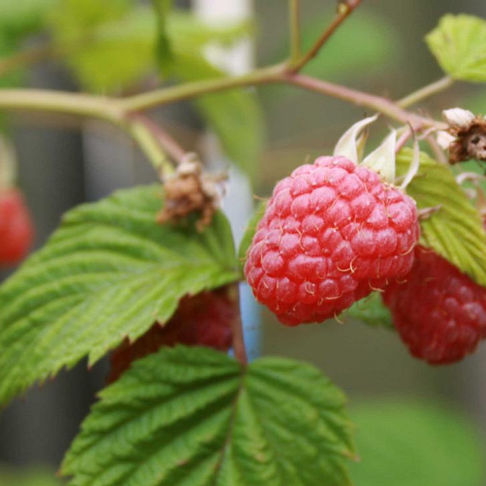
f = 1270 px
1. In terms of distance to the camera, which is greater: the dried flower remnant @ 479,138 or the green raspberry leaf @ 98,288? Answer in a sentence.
As for the dried flower remnant @ 479,138 and the green raspberry leaf @ 98,288, the farther away is the green raspberry leaf.
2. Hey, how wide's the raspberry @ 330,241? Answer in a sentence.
To grasp the raspberry @ 330,241, the gripper must open about 2.1 centimeters.
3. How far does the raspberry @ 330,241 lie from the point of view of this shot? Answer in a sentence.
In this image, the depth of the raspberry @ 330,241 is roughly 15.3 centimeters.
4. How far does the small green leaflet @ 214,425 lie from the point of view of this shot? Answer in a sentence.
By my estimate, the small green leaflet @ 214,425 is 17.3 centimeters from the camera.
